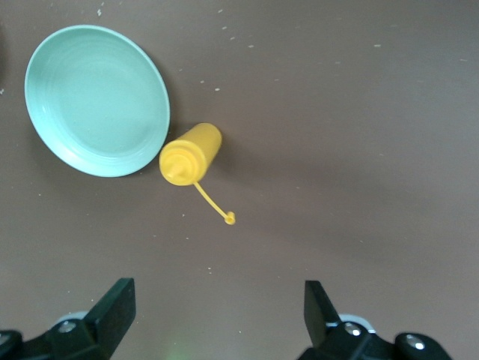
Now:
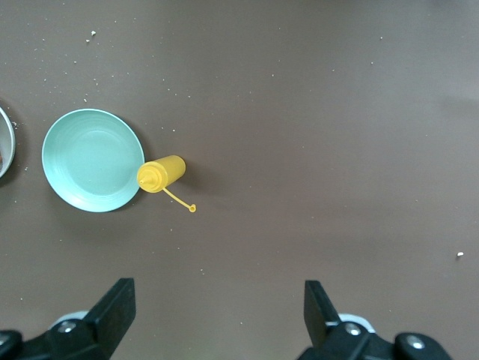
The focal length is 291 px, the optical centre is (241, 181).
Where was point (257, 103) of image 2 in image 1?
[342, 81]
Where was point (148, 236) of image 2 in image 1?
[152, 216]
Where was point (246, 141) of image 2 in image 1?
[311, 128]
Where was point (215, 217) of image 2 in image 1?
[243, 213]
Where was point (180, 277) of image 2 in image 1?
[182, 269]
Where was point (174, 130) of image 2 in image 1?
[217, 88]
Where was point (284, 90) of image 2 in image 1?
[384, 71]
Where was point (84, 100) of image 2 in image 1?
[98, 12]
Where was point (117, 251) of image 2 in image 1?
[109, 224]
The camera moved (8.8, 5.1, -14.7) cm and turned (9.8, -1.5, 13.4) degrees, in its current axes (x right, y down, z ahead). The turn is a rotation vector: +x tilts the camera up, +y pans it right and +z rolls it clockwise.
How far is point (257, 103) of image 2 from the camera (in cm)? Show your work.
In image 1: (342, 81)
Lens distortion: small
With the camera's turn undone = (342, 81) rotated by (-9.8, 1.5, -13.4) degrees = (326, 113)
Parallax in x = 326 - 257 = 69 px
Pixels from centre = 326 - 241 = 85 px
Depth = (focal length * move right - pixels from centre * move ahead) / parallax = (291 * 8.8 - 85 * (-14.7)) / 69 = (2560.8 - (-1249.5)) / 69 = 3810.3 / 69 = 55.2 cm
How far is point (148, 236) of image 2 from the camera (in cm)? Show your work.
In image 1: (152, 216)
Lens distortion: small
With the camera's turn undone = (152, 216) rotated by (-9.8, 1.5, -13.4) degrees = (173, 287)
Parallax in y = 287 - 236 = 51 px
Pixels from centre = 287 - 181 = 106 px
Depth = (focal length * move down - pixels from centre * move ahead) / parallax = (291 * 5.1 - 106 * (-14.7)) / 51 = (1484.1 - (-1558.2)) / 51 = 3042.3 / 51 = 59.7 cm
